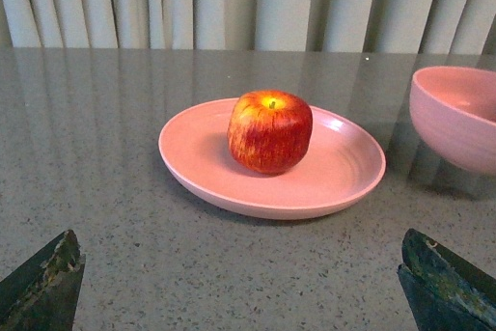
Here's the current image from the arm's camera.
How much jaw opening does the apple at (270, 131) require? Give it in inches. 2.7
Compute the depth of the apple at (270, 131) in camera coordinates. Give it in inches. 11.7
Length of the straight line joining the apple at (270, 131) and the bowl at (460, 120)? Give it in inches. 5.3
Find the depth of the bowl at (460, 120). Give it in inches. 10.7
